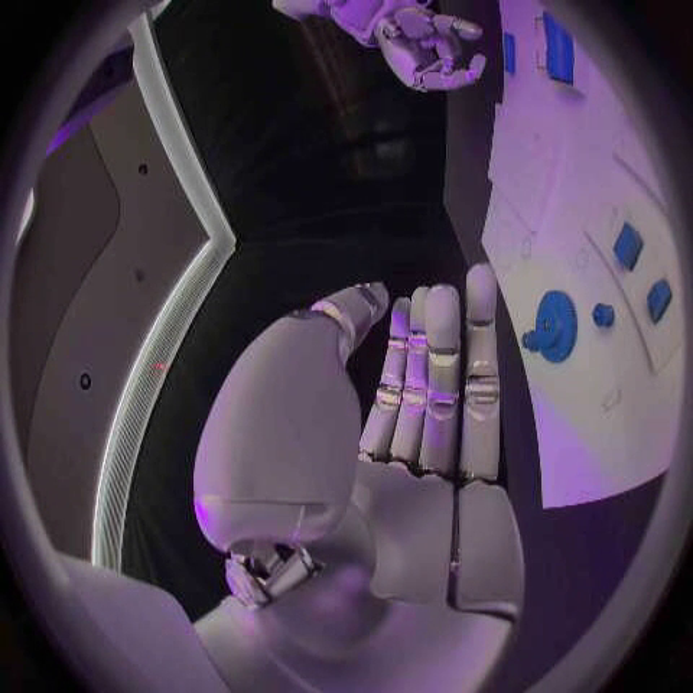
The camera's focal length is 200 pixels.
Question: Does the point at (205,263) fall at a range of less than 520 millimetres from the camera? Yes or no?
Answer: No

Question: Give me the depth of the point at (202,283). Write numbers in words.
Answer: One thousand one hundred thirty-six millimetres

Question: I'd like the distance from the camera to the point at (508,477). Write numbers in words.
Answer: Two hundred twenty-seven millimetres

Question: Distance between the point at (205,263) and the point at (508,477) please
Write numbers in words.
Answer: One thousand seven hundred three millimetres

